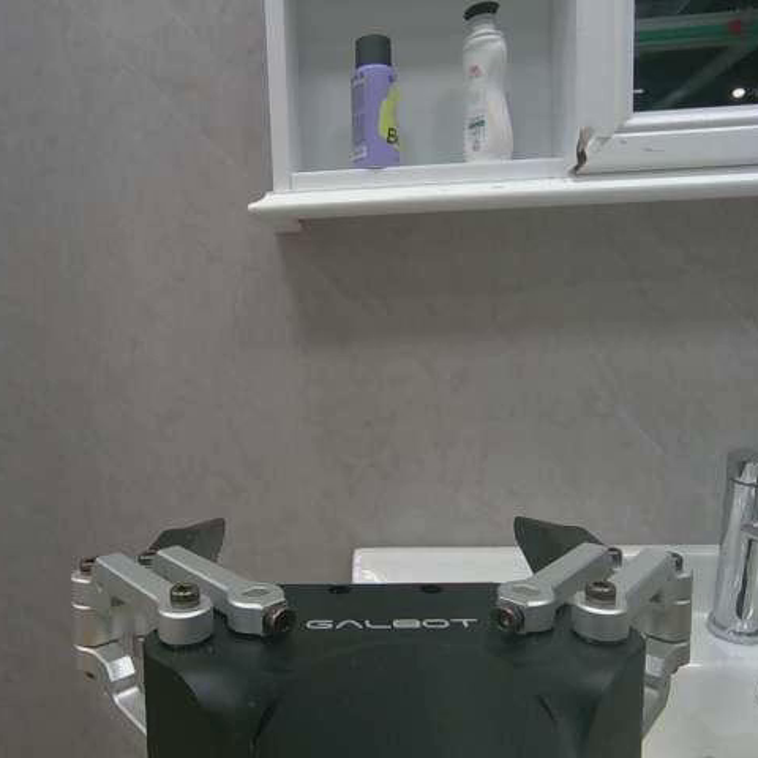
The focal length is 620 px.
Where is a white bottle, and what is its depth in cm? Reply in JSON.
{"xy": [488, 141], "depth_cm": 56.5}
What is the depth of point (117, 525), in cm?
73.5
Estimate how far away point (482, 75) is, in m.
0.562
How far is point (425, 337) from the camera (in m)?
0.672
